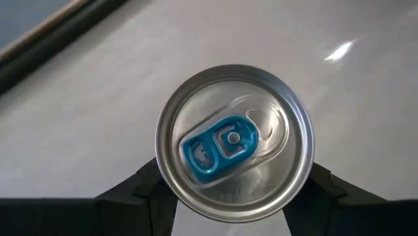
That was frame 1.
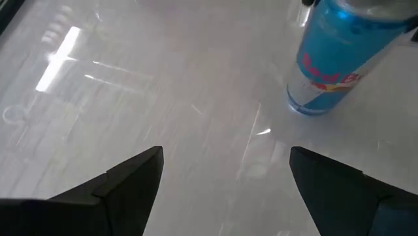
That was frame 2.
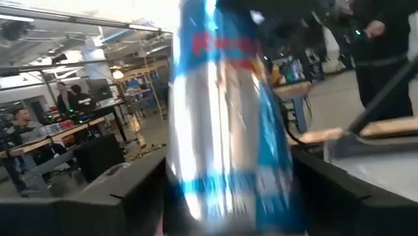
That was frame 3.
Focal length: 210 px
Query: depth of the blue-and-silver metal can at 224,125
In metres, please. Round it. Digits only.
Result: 0.08
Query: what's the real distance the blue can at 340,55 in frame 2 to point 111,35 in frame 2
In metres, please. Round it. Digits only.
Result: 0.29
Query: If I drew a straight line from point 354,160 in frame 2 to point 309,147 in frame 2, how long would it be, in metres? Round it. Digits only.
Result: 0.04
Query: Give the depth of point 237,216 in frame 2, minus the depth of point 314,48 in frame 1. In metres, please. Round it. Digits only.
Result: -0.05
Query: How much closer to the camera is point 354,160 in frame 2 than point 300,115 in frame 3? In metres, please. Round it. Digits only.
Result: 1.29
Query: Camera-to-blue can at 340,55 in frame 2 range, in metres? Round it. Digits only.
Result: 0.13
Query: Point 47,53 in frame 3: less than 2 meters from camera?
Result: No.
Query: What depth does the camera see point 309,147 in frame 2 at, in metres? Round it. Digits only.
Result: 0.21
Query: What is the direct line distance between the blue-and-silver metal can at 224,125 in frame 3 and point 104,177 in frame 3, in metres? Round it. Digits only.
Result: 0.51
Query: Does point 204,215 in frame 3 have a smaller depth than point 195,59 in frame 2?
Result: Yes.
